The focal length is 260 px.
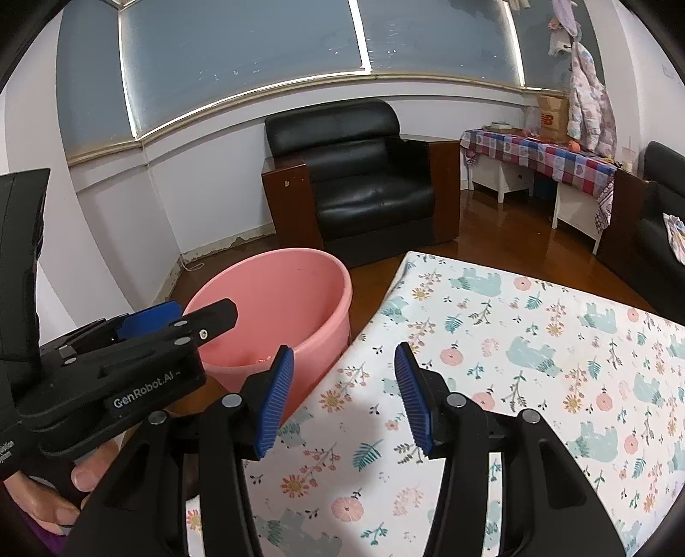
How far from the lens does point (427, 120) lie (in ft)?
5.333

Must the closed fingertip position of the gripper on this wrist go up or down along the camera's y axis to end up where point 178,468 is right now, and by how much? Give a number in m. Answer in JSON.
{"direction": "down", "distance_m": 0.019}

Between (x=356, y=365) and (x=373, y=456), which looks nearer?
(x=373, y=456)

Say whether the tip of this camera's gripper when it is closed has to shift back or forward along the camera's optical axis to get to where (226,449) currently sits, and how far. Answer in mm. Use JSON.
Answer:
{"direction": "back", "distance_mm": 74}

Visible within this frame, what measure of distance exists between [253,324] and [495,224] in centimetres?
158.2

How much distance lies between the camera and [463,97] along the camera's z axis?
1546 millimetres

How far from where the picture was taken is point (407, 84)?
4.624 feet

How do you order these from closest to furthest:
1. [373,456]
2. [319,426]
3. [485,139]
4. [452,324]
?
[373,456], [319,426], [452,324], [485,139]

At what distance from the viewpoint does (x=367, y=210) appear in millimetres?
1095

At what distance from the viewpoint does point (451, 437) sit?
6.4 cm

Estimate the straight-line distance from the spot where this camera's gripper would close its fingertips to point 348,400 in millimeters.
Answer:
114

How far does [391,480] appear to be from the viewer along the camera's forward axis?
0.155 metres

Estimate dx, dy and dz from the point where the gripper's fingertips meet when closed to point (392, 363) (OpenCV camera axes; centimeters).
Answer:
(4.6, 4.2, 11.6)

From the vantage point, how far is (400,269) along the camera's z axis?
1.188 feet

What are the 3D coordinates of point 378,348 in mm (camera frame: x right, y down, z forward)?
(35, 66, 258)

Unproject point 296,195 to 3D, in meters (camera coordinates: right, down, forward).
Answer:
(-0.186, -0.347, 0.998)

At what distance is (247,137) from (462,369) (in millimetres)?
1731

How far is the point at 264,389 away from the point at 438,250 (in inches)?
52.44

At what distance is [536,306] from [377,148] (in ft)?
4.620

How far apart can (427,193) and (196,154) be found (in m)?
1.434

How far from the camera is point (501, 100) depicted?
1.577m

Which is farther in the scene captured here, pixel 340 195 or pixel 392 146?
pixel 392 146

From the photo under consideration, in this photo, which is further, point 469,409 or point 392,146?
point 392,146

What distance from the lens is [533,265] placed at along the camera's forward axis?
1.074 m

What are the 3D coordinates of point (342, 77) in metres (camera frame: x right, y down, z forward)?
(-0.007, -1.302, 1.304)

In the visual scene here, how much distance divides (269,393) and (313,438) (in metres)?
0.138

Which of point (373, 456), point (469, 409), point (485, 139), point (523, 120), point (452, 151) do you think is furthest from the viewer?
point (523, 120)
